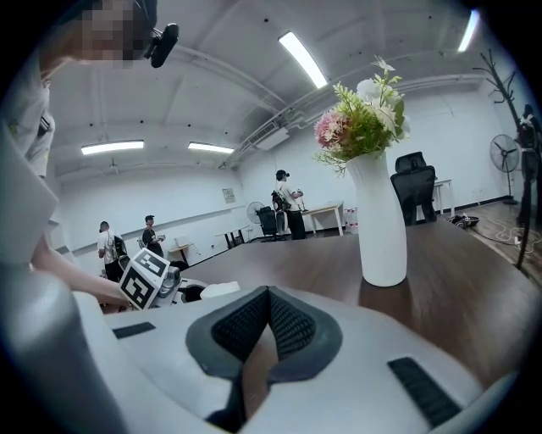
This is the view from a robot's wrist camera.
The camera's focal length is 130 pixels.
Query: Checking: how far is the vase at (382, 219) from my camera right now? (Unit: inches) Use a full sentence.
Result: The vase at (382, 219) is at a depth of 6.3 in.
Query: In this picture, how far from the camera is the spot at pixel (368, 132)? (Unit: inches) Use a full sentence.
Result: From the viewpoint of this photo, the spot at pixel (368, 132) is 4.9 in away.
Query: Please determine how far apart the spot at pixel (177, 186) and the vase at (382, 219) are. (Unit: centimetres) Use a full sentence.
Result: Taking depth into account, the spot at pixel (177, 186) and the vase at (382, 219) are 414.4 cm apart.
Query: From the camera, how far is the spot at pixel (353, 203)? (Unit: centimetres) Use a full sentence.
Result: The estimated depth of the spot at pixel (353, 203) from the camera is 264.5 cm.
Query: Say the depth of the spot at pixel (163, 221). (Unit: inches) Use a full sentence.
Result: The distance from the camera to the spot at pixel (163, 221) is 107.8 in.
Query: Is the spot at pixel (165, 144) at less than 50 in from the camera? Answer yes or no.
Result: no
